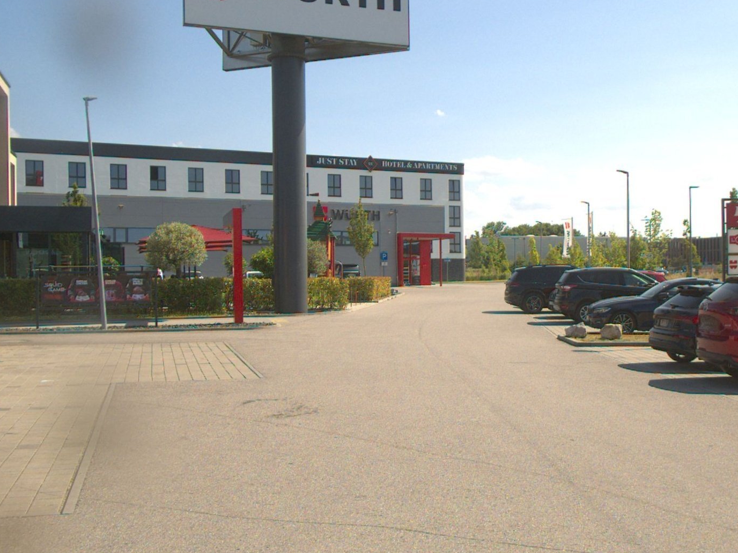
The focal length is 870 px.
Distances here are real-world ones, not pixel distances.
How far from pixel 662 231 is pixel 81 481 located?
54.9 meters

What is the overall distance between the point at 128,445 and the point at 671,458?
4.93 m

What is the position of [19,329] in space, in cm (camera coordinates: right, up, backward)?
(-935, -136, -2369)

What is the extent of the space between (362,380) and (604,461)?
6215mm

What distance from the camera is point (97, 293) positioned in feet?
82.0

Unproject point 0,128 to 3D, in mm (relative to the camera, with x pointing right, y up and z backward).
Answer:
(-16220, 6237, -39004)

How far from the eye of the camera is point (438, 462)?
7.32 m

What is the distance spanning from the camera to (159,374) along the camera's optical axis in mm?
14073

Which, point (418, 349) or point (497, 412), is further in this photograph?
point (418, 349)

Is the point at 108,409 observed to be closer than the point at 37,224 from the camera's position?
Yes

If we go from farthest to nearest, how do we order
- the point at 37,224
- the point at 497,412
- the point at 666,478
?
the point at 37,224 > the point at 497,412 > the point at 666,478

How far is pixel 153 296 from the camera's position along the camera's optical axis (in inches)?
1000

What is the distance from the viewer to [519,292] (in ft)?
107

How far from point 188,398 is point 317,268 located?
29.1m

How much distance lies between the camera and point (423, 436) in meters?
8.44

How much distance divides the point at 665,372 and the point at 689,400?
3.33 m

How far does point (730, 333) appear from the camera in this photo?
1218 centimetres

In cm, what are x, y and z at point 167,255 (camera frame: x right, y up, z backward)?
(-729, 74, -3179)

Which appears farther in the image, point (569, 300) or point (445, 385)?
point (569, 300)

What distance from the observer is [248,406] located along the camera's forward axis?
10498 millimetres

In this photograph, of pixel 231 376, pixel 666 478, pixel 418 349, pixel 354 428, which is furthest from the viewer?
pixel 418 349

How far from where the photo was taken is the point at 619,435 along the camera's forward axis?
8.48 m

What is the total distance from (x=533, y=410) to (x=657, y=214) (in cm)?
5035
